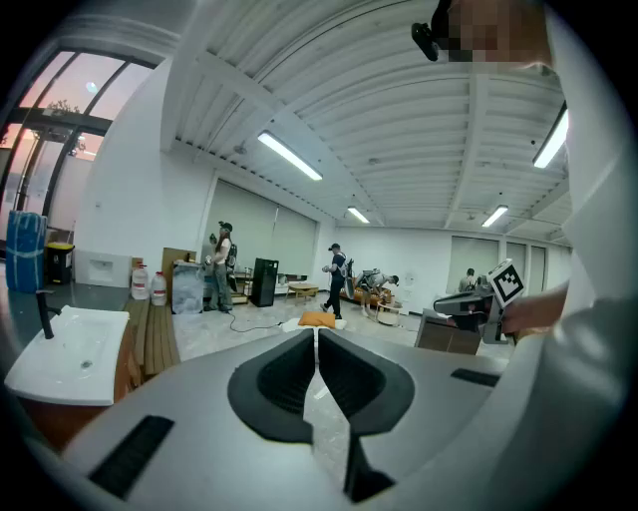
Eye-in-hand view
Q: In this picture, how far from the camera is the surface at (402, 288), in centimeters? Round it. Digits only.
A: 421
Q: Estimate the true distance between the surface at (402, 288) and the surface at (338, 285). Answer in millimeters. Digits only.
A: 2459
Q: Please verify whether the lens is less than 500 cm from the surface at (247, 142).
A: yep
